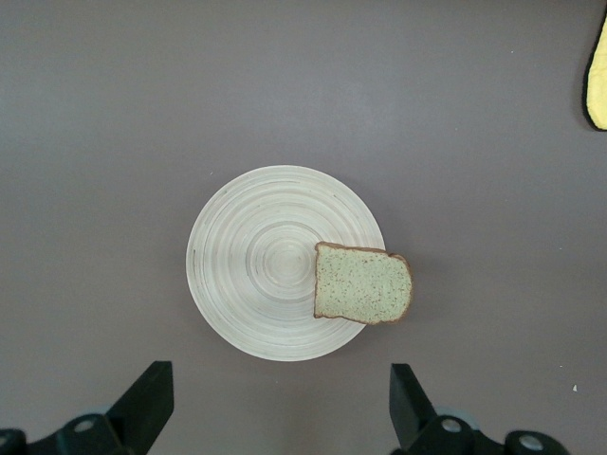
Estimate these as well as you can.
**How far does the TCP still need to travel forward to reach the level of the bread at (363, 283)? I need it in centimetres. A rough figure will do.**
about 36 centimetres

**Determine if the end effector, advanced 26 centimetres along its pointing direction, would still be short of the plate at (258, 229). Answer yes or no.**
yes

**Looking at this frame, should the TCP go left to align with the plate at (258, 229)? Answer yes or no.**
yes

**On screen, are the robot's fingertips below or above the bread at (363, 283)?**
below

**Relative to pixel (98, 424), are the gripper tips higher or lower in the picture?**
higher

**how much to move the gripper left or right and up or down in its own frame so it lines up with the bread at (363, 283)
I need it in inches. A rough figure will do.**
right 4 inches, down 2 inches

